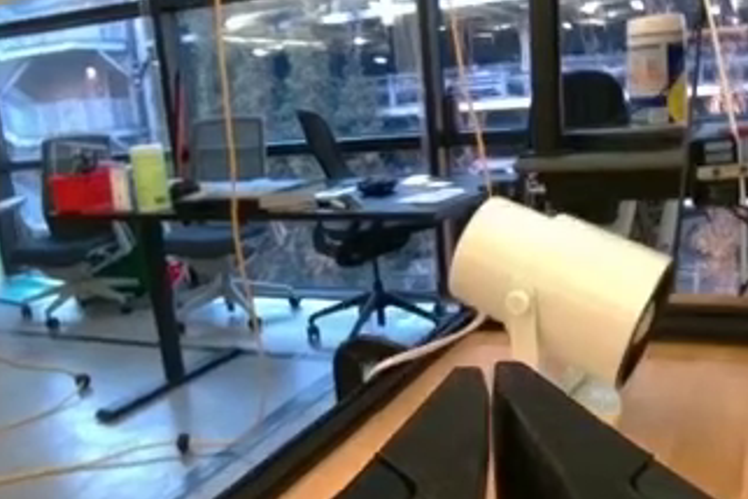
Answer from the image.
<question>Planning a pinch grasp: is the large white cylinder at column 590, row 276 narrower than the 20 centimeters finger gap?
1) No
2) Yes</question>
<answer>2</answer>
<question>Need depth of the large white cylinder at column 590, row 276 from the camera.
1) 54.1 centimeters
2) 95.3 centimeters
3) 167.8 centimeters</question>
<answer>1</answer>
